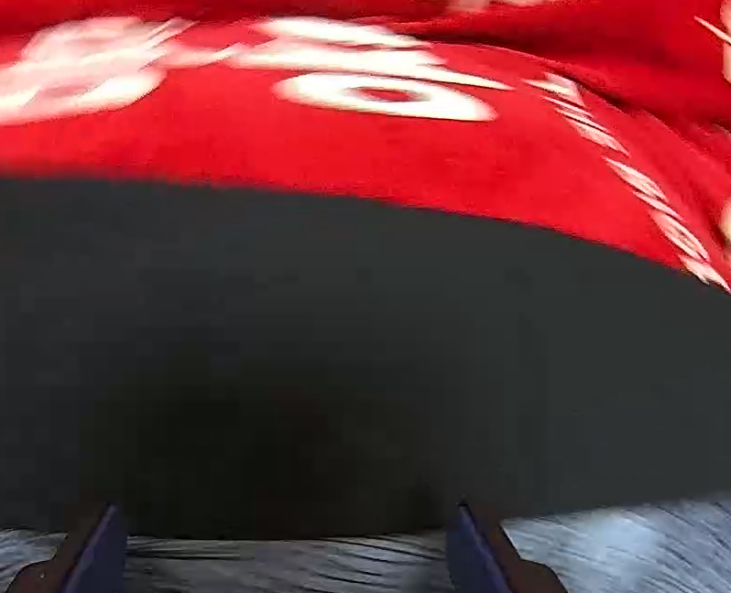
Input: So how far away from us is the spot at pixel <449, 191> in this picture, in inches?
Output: 9.4 in
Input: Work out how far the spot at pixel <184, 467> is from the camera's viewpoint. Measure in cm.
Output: 13.3 cm
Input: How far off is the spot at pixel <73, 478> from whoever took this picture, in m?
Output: 0.124 m
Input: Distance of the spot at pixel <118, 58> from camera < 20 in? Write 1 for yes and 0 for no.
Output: 1
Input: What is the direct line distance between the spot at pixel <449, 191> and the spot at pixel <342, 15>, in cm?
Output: 25.8 cm
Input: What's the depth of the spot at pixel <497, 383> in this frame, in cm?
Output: 16.7 cm
